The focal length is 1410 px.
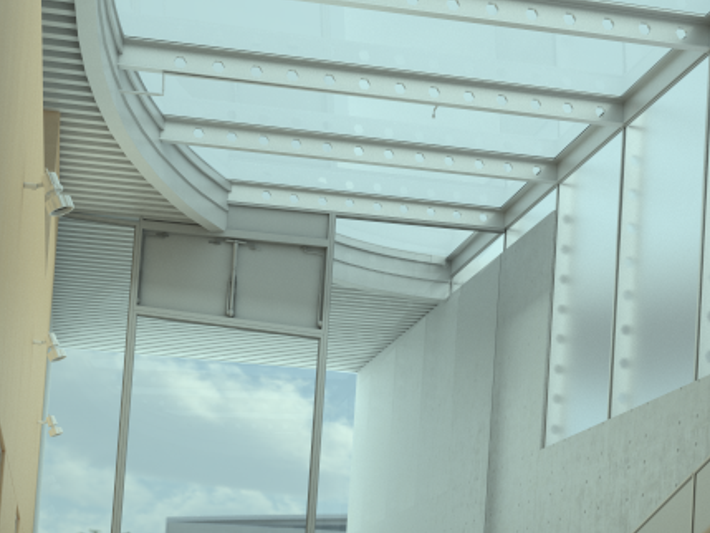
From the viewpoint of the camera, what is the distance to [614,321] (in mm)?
12294

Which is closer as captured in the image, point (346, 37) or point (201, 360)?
point (346, 37)

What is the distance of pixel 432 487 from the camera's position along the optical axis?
1508cm

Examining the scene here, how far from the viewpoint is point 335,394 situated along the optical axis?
15132mm

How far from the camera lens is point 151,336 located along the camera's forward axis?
14898 millimetres

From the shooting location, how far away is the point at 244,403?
587 inches

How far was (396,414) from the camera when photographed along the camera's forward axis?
49.9ft

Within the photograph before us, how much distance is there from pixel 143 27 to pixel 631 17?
376 cm

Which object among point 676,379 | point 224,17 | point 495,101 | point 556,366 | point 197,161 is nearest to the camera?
point 676,379

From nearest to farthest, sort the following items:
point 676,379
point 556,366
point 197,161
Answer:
point 676,379 < point 556,366 < point 197,161

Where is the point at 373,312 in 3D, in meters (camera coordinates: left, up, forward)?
(-0.20, -0.51, 15.47)

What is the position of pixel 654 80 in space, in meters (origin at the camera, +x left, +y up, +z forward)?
(-2.51, 1.51, 12.22)

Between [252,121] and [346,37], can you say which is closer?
[346,37]

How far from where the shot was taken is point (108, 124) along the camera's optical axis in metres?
12.3

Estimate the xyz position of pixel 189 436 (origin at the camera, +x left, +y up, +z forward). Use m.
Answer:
(1.71, -1.76, 14.69)

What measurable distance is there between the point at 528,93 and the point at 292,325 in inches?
157

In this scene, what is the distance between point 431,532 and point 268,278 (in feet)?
10.4

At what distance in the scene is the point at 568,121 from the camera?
13.4m

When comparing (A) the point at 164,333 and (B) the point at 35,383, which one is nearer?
(B) the point at 35,383

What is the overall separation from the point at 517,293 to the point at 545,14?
185 inches

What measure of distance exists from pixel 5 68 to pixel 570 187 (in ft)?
32.2

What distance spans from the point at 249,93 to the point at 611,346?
3860mm

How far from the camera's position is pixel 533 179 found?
1435 cm
